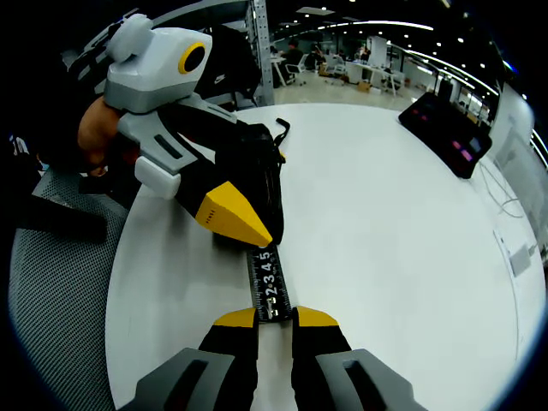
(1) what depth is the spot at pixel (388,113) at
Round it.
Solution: 36 centimetres
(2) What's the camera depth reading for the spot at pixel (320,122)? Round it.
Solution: 31 centimetres
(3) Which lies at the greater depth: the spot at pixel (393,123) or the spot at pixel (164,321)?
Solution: the spot at pixel (393,123)
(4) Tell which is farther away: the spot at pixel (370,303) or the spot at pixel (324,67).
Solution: the spot at pixel (324,67)
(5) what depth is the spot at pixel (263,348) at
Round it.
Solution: 11 centimetres
